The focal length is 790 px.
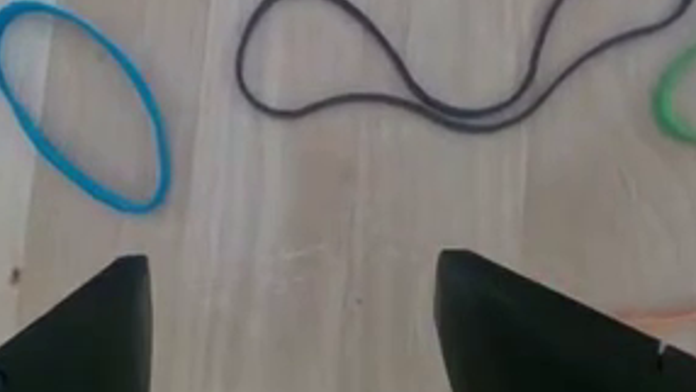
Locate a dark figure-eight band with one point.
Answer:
(473, 120)

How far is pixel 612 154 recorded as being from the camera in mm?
229

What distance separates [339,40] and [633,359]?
0.163 metres

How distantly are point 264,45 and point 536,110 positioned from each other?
7.8 centimetres

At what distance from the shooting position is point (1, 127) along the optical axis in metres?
0.220

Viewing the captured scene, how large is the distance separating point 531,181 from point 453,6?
5.4 cm

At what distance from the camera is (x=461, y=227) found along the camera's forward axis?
0.738 ft

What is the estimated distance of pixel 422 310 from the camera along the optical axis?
0.223 meters

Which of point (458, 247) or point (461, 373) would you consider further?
point (458, 247)

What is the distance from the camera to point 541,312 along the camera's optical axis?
0.290ft

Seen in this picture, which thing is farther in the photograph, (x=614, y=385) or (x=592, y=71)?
(x=592, y=71)

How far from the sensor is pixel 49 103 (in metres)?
0.221

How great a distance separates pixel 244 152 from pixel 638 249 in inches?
4.30

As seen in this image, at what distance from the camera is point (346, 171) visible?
0.224 m

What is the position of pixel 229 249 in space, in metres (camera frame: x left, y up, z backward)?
(0.034, -0.015, -0.221)

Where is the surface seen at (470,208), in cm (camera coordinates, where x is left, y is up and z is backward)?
(-3.2, -0.3, -22.5)

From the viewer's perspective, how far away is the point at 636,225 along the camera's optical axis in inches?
8.96

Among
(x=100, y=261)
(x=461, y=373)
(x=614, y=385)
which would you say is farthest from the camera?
(x=100, y=261)
